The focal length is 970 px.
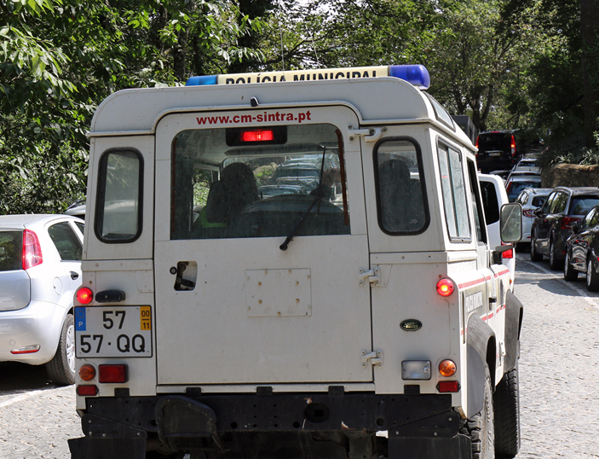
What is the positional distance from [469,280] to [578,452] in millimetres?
2615

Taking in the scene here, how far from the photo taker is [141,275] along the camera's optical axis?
5039 millimetres

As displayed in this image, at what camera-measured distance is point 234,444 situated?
4990 mm

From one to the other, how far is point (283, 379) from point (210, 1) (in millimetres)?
14303

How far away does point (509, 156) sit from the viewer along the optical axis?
54984 mm

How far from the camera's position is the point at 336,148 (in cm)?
499

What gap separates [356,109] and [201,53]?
52.9ft

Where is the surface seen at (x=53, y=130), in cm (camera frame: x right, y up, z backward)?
(-367, 147, -1448)

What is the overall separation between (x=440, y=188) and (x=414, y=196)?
14cm

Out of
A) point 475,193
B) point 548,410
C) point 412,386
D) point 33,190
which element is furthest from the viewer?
point 33,190

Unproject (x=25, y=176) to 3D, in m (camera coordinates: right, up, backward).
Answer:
(-4.08, 0.79, -14.40)

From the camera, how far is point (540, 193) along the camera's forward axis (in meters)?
26.6

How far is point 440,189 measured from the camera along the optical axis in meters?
4.91

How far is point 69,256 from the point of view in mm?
10666

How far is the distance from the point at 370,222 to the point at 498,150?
51.3 meters

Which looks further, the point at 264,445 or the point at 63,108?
the point at 63,108

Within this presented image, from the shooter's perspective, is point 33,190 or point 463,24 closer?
point 33,190

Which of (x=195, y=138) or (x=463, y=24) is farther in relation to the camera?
(x=463, y=24)

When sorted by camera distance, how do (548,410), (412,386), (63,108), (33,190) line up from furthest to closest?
(33,190)
(63,108)
(548,410)
(412,386)

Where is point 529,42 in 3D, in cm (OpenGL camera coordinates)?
(1299, 1056, -5533)

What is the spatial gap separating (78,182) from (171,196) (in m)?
12.0

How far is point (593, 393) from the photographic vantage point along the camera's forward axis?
9.24 meters

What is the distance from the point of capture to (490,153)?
180 feet
